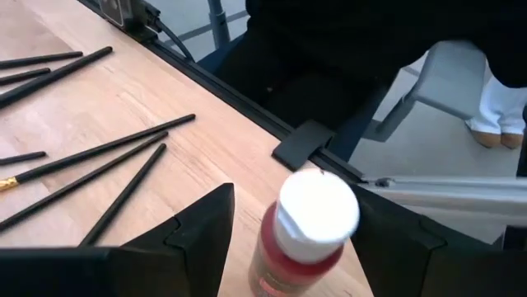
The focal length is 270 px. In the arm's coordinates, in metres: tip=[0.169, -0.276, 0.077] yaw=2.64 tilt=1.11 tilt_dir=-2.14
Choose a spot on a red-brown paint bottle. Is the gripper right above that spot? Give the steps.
Red-brown paint bottle: pixel (306, 235)
Where the gripper would land: (290, 197)
Error right in the image ≈ 0.000 m
Error up in the image ≈ -0.024 m
Image right, in the arm's axes = (cos(yaw), sin(yaw)) = (cos(2.64), sin(2.64)) = (-0.877, 0.481)
Image up, in the arm's axes = (-sin(yaw), cos(yaw)) = (-0.481, -0.877)
Move = error right · image right + error up · image up = 0.000 · (-0.877, 0.481) + (-0.024) · (-0.481, -0.877) = (0.012, 0.021) m
Goal = tip + move = (0.169, -0.276) + (0.012, 0.021) = (0.181, -0.255) m
Length of the move = √(0.012² + 0.021²) = 0.024 m
Lined up (within 0.02 m)? 0.024 ≥ 0.02, so no
